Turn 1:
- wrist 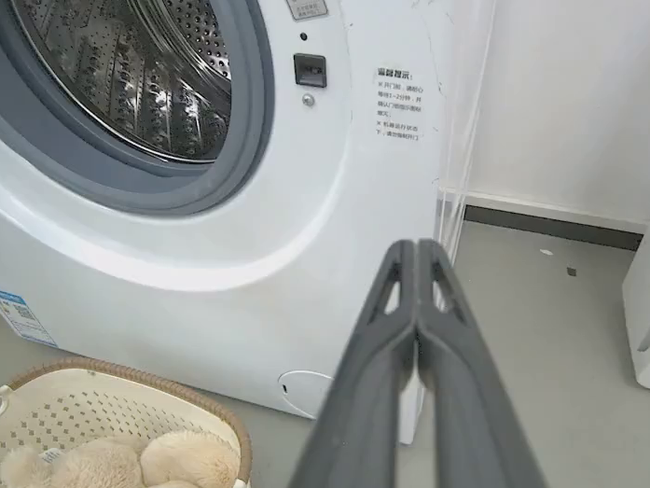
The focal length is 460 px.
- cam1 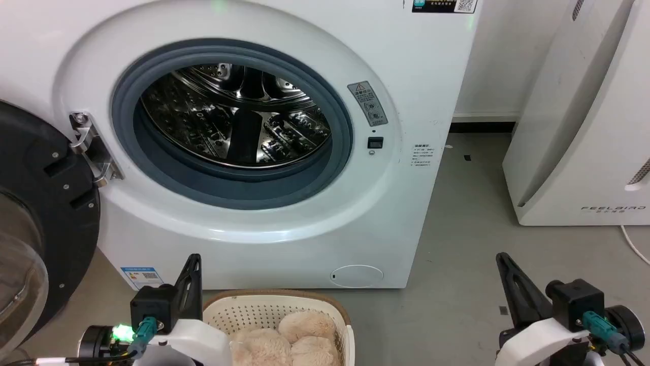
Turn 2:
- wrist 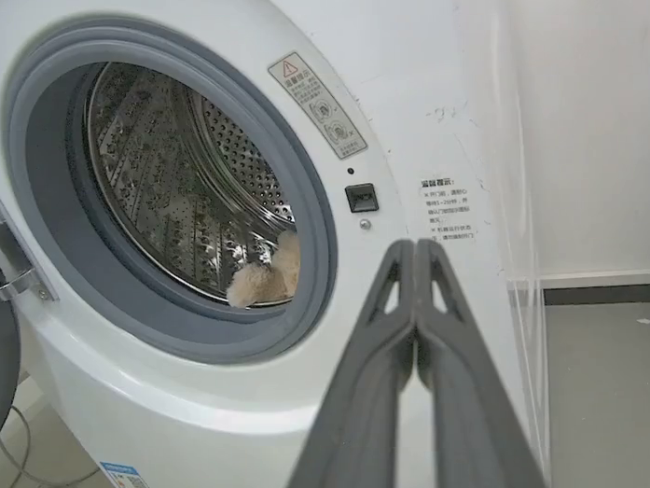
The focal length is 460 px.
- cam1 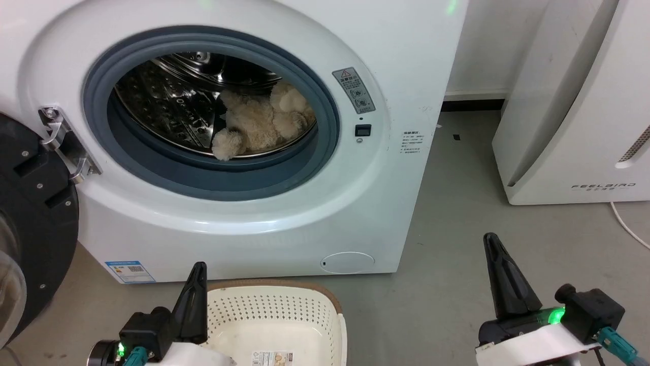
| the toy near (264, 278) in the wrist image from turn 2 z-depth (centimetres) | 59.2 |
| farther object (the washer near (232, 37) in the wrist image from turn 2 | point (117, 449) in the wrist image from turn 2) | point (117, 449) in the wrist image from turn 2 |
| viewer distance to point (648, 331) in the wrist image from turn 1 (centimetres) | 58.0 |
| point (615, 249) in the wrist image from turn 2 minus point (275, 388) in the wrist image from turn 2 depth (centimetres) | 26.1 |
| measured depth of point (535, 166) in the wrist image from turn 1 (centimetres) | 80.8 |
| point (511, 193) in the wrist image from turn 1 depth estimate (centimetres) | 86.5 |
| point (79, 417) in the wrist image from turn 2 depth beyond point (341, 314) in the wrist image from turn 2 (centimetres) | 24.5 |
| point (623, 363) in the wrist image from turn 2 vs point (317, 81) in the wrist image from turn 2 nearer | point (317, 81) in the wrist image from turn 2 |
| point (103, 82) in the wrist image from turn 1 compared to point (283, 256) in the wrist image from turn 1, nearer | point (283, 256) in the wrist image from turn 1 |
